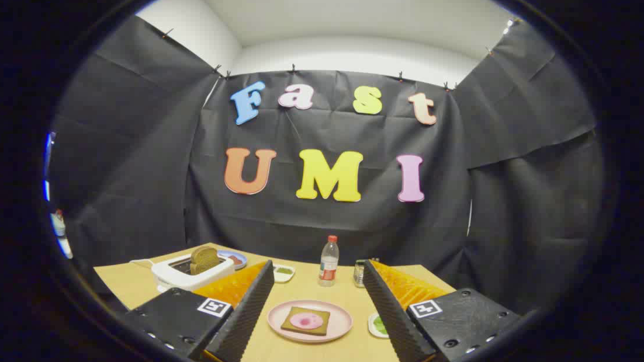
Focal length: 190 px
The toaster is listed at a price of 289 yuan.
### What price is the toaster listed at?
The toaster is listed at 289 yuan.

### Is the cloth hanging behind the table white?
No, the cloth behind the table is black.

### What distance is the small dish at (x=283, y=271) from the camera at (meters)? A rough figure will do.
0.71 m

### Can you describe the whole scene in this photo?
A wooden table is set with a white toaster holding bread, a pink plate with a topped slice of bread, a plastic bottle and some small dishes. Two black and orange gripper fingers reach in from the bottom. Behind the table, black cloth covers the walls and colourful letters spell out "Fast UMI".

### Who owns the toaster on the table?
The photo can't tell me that.

